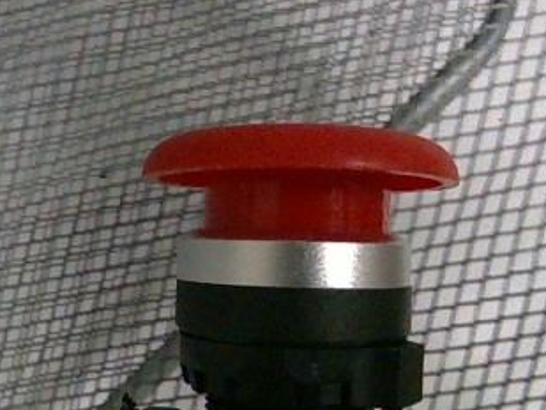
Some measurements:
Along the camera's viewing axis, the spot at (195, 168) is 8.1 cm out.
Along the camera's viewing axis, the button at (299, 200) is 8.1 cm out.
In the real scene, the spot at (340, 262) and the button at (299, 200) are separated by 0.8 cm, point to point.
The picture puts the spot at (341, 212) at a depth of 8.1 cm.
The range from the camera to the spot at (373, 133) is 7.9 cm.
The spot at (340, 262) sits 7.8 cm from the camera.
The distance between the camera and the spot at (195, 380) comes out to 8.2 cm.
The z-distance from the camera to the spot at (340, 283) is 7.8 cm.
